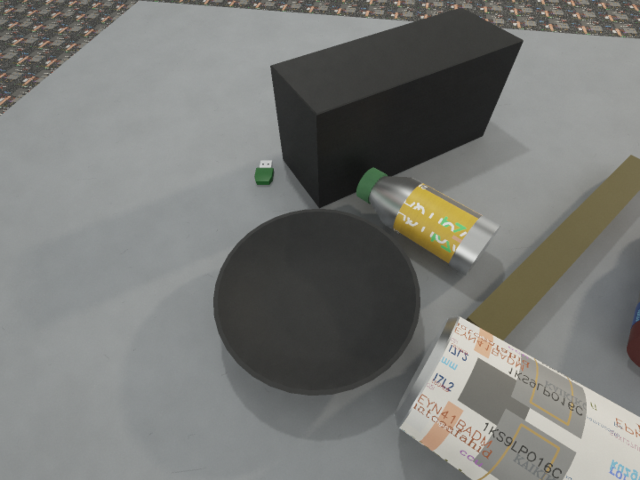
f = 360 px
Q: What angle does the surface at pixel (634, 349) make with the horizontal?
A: 90°
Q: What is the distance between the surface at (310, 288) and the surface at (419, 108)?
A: 7 in
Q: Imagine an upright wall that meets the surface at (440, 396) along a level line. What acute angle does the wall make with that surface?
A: 58°
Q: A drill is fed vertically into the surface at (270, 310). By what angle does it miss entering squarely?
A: 2°
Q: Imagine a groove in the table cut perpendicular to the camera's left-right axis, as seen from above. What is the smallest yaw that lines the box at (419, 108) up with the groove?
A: 62°
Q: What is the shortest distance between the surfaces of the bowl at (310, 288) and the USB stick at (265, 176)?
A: 3 in
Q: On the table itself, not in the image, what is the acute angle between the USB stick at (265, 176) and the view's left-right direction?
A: 88°
